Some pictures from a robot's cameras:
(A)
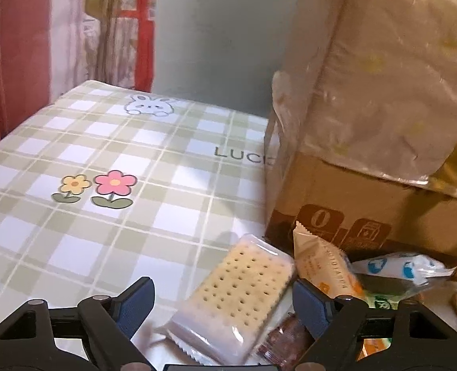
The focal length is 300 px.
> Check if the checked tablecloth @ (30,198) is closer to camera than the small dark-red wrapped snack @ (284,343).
no
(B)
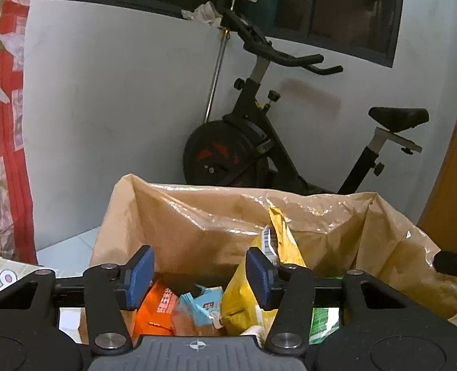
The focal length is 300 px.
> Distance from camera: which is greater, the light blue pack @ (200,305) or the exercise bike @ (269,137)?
Between the light blue pack @ (200,305) and the exercise bike @ (269,137), the object deeper in the scene is the exercise bike.
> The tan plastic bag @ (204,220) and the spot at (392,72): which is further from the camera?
In terms of distance to the camera, between the tan plastic bag @ (204,220) and the spot at (392,72) the larger belongs to the spot at (392,72).
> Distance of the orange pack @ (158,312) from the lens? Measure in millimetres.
Measured from the camera, the orange pack @ (158,312) is 276mm away.
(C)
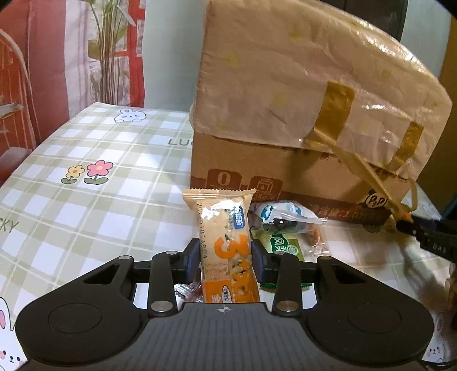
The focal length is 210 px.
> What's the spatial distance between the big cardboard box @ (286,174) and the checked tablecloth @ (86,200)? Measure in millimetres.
The checked tablecloth @ (86,200) lies at a distance from the big cardboard box @ (286,174) of about 234mm.
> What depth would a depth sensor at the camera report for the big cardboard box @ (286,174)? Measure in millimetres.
The big cardboard box @ (286,174) is at a depth of 211mm.
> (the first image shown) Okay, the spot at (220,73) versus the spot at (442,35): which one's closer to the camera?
Comparing the spot at (220,73) with the spot at (442,35), the nearer to the camera is the spot at (442,35).
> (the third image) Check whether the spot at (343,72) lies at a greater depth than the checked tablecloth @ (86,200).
no
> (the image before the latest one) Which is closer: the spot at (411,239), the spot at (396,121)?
Comparing the spot at (411,239) with the spot at (396,121), the nearer to the camera is the spot at (411,239).
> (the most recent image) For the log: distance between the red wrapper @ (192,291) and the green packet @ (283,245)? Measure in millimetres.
From the red wrapper @ (192,291) to the green packet @ (283,245) it is 97mm.
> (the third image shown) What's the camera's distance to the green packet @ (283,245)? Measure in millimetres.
The distance from the camera to the green packet @ (283,245) is 201mm.
